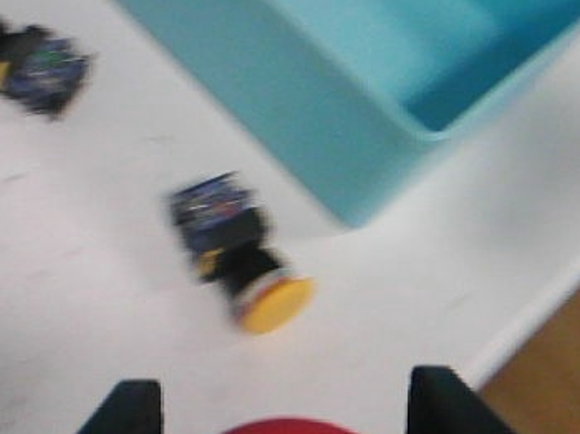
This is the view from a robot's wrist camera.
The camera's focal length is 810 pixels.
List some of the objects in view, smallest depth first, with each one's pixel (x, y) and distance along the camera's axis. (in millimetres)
1. black plastic part: [242, 267]; 384 mm
2. small bottle: [217, 221]; 390 mm
3. black plastic part: [246, 231]; 391 mm

